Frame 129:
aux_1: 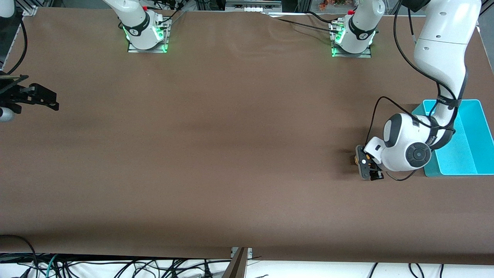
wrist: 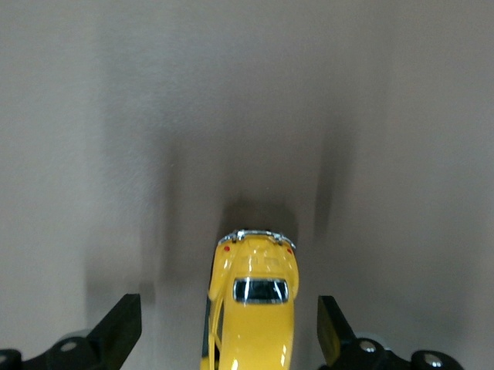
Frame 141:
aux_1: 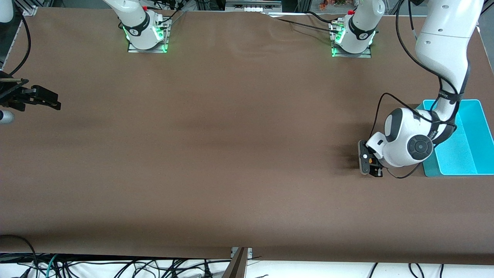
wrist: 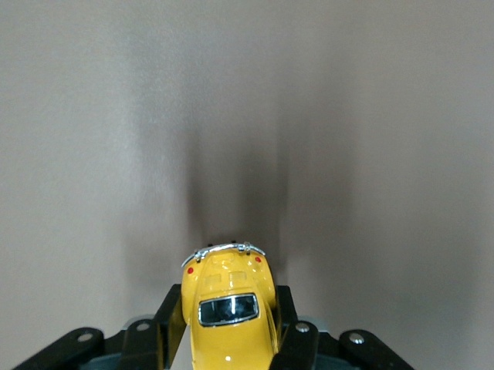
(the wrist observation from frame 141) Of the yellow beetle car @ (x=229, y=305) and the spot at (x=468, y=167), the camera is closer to the yellow beetle car @ (x=229, y=305).
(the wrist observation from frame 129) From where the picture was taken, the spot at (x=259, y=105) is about 6 inches away.
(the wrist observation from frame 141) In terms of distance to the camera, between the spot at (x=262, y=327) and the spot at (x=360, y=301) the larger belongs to the spot at (x=360, y=301).
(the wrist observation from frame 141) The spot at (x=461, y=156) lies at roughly 7 inches from the camera.
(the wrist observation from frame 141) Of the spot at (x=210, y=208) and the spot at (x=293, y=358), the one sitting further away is the spot at (x=210, y=208).
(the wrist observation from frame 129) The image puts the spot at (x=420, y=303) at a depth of 7 inches.
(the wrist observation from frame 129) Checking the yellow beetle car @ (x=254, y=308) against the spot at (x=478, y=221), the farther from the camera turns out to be the spot at (x=478, y=221).
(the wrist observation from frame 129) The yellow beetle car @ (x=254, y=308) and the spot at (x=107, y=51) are 5 inches apart.
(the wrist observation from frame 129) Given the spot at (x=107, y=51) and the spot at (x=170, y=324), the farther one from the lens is the spot at (x=170, y=324).
